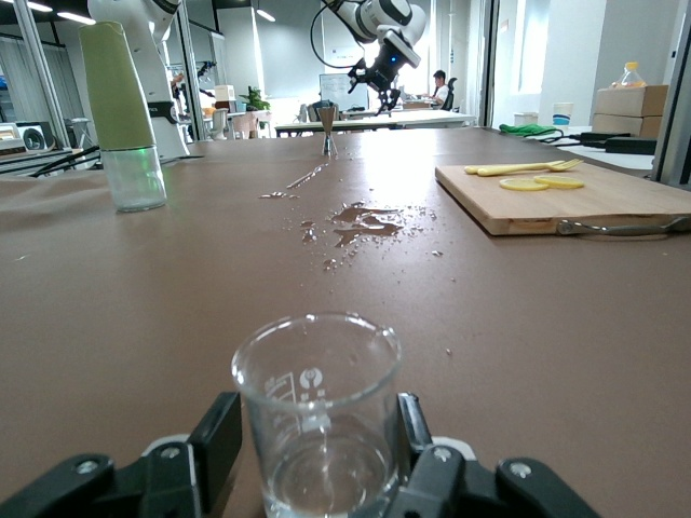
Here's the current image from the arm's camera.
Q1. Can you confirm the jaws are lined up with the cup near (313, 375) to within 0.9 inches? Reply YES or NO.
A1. YES

